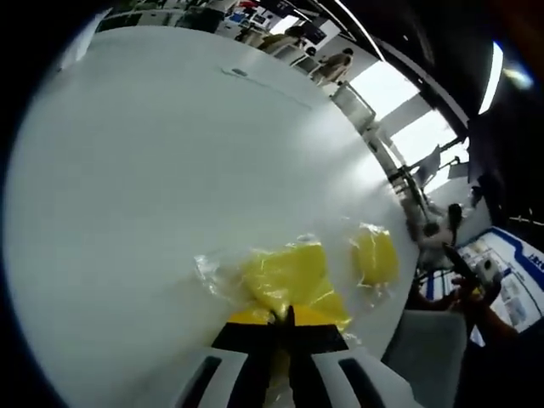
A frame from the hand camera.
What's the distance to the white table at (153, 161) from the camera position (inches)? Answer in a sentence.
The distance between the lens and the white table at (153, 161) is 4.5in.
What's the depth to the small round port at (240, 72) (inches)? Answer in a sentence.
Looking through the camera, the small round port at (240, 72) is about 10.6in away.
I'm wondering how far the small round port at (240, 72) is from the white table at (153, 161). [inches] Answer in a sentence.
The estimated distance from the small round port at (240, 72) to the white table at (153, 161) is 11.7in.
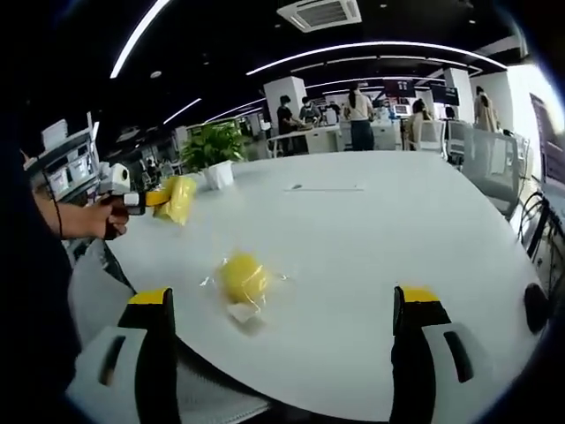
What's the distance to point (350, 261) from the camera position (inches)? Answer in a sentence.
The distance between the lens and point (350, 261) is 12.1in.
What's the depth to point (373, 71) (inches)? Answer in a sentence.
Looking through the camera, point (373, 71) is about 159.3in away.
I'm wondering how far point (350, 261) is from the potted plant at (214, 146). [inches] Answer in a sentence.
The estimated distance from point (350, 261) to the potted plant at (214, 146) is 31.3in.
